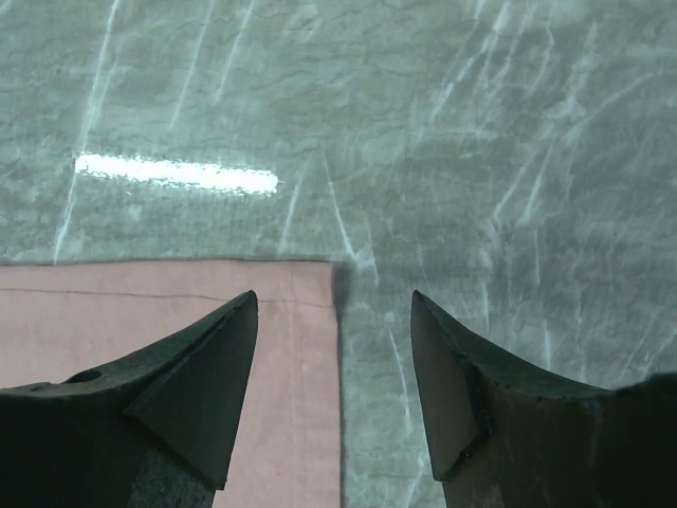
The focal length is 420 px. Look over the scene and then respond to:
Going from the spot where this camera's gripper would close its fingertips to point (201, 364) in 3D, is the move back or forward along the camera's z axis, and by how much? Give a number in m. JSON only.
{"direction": "back", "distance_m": 0.055}

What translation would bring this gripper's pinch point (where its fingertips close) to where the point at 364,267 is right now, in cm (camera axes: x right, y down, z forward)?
(1.4, -1.1, 5.6)

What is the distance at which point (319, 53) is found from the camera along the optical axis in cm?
19.0

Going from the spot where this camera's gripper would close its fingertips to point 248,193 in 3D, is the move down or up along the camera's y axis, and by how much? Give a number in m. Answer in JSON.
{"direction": "up", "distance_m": 0.047}

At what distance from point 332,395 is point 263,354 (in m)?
0.042

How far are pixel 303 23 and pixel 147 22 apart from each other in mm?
75

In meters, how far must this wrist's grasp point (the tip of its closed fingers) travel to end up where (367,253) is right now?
0.059

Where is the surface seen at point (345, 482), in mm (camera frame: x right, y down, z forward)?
(-1, 126, 227)

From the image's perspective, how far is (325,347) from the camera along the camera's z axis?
8.45 inches

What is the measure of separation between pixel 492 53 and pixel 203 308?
0.608 ft

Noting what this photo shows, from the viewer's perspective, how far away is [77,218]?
0.711 feet

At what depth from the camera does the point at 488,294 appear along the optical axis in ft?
0.659

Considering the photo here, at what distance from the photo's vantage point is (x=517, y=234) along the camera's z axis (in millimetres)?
194

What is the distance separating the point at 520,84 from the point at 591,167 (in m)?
0.049

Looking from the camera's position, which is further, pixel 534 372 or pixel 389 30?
pixel 389 30

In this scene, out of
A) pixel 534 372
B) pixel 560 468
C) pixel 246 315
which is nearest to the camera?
pixel 560 468

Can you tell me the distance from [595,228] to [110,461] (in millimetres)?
202

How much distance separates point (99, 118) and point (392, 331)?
18.2cm

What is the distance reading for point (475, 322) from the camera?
0.204m

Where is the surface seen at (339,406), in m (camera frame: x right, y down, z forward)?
(-0.004, 0.082, 0.220)

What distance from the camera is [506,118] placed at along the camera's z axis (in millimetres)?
186

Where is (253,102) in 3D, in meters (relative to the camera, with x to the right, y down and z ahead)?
(-0.044, -0.071, 0.197)

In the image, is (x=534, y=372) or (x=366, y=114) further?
(x=366, y=114)

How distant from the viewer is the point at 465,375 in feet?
0.261

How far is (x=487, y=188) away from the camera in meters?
0.192

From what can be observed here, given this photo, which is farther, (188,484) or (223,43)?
(223,43)

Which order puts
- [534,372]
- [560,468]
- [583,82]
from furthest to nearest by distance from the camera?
1. [583,82]
2. [534,372]
3. [560,468]
